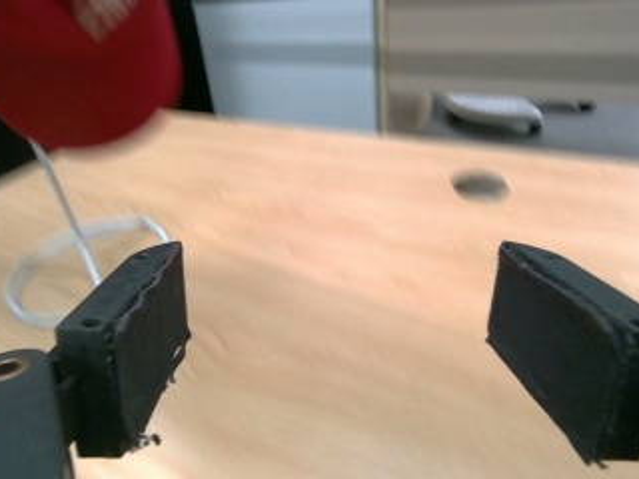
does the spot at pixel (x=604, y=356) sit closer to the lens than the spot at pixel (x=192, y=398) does yep
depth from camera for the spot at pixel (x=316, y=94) about 1558 mm
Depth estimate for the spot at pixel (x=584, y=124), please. about 1766 mm
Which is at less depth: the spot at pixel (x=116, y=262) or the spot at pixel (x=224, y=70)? the spot at pixel (x=116, y=262)
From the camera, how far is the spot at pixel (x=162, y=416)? about 248 mm
